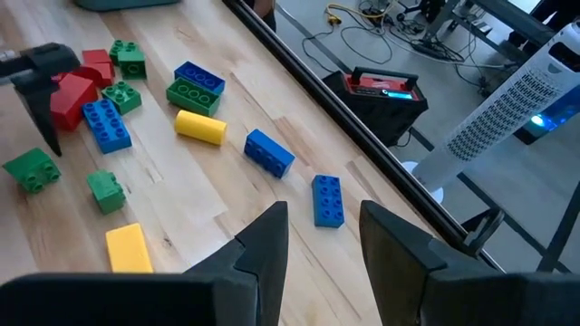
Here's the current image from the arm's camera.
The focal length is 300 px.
Question: To drag a selection box from the center of the blue block at (263, 148) to the center of the yellow block at (125, 240) in top-origin pixel coordinates, would the y displacement be positive or negative?
Answer: Positive.

Question: If y increases upward from the bottom of the image, is the y of the blue block at (263, 148) minus the y of the yellow block at (125, 240) negative or positive?
Answer: Positive.

Question: If paper is unrolled rightward across the image from beyond both, which of the yellow block at (125, 240) or the green block at (33, 168) vanishes under it second?
Answer: The yellow block.

